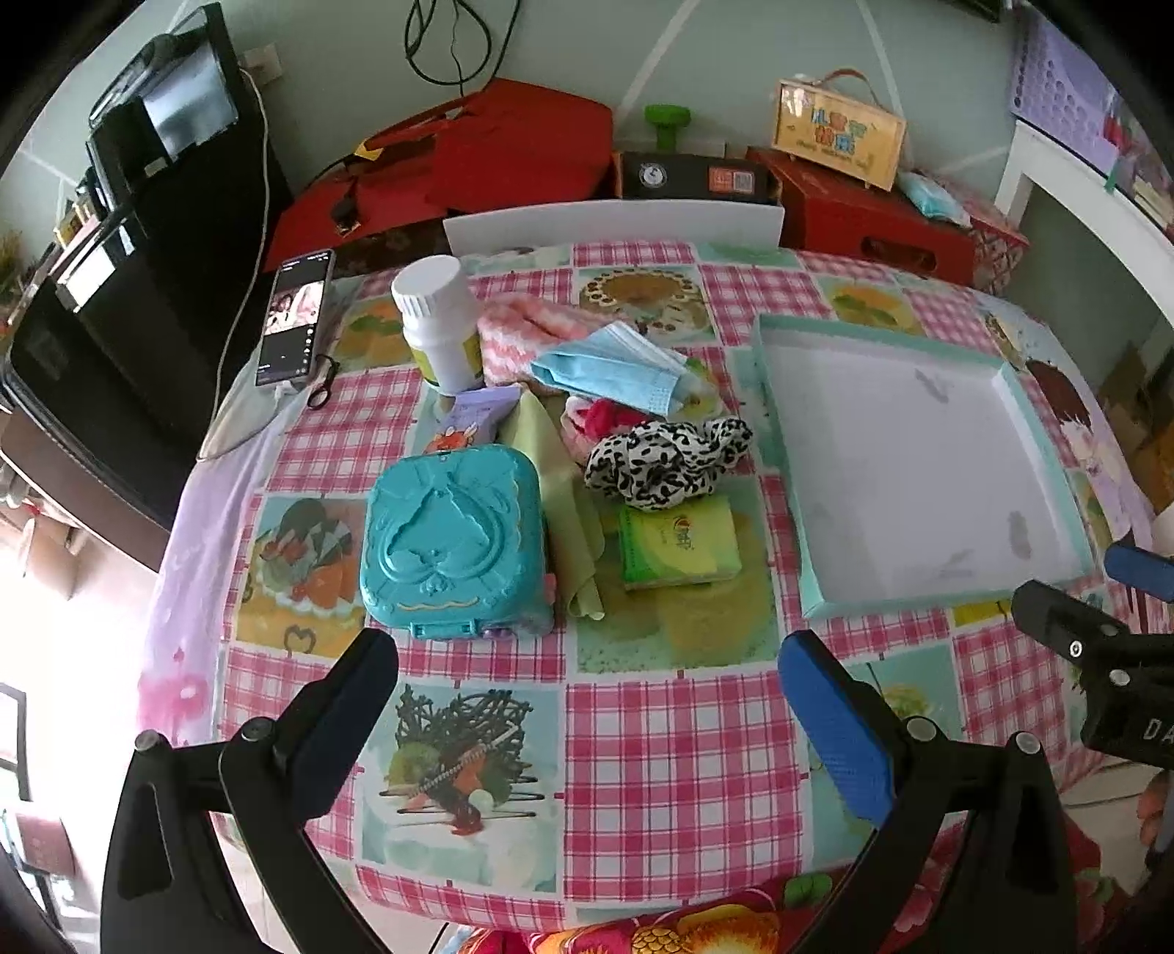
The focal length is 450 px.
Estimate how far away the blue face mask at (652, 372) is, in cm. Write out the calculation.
Real span ≈ 9.2 cm
Endpoints: (554, 347), (707, 386)
Apparent span = √((707 − 554)² + (386 − 347)²) = 158 px
Distance from the camera = focal length × real span ÷ apparent span = 450 × 9.2 ÷ 158 = 26.2 cm
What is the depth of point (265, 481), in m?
0.30
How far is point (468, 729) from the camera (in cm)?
21.7
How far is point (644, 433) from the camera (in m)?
0.21
